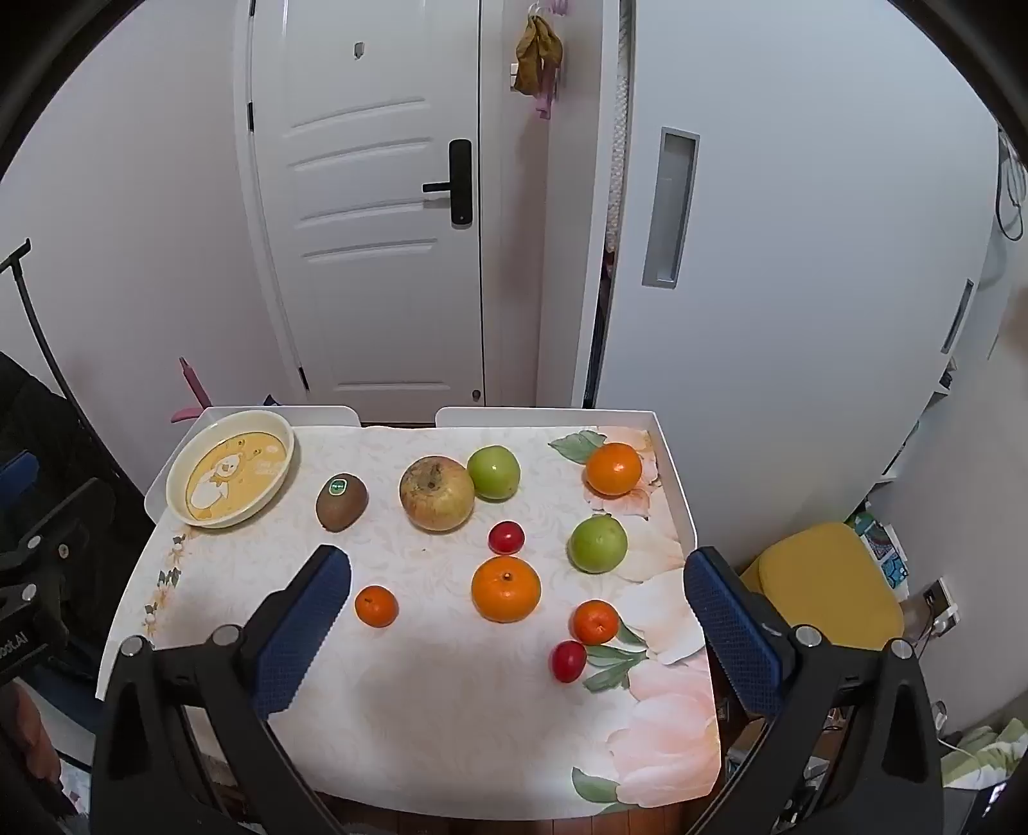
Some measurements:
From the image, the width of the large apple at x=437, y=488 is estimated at 67 mm.
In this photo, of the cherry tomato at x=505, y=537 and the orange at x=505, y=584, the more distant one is the cherry tomato.
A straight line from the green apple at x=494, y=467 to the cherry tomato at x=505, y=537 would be 72 mm long.
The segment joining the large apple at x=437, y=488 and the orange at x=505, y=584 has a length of 107 mm.
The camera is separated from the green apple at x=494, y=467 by 384 mm.
